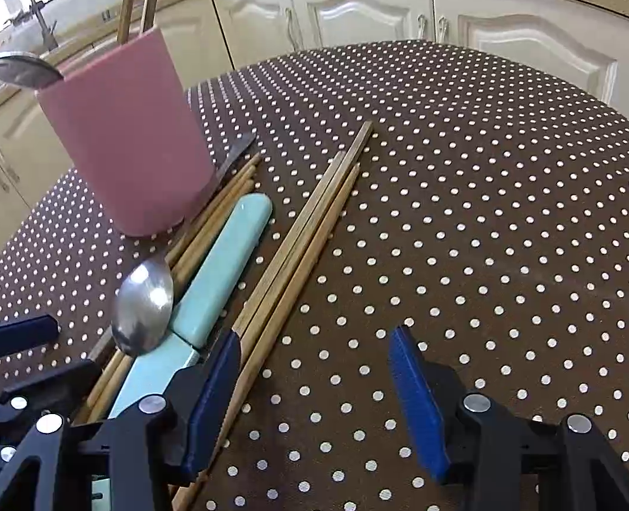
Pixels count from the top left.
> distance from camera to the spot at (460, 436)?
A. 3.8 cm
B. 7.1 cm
B
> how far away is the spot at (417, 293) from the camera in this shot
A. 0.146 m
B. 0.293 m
A
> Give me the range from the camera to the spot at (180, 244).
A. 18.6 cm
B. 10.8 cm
A
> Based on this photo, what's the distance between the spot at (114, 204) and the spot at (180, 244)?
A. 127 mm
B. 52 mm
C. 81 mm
B
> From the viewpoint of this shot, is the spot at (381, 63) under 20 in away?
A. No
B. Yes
B
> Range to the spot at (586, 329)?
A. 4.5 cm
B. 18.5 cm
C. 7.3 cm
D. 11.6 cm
D
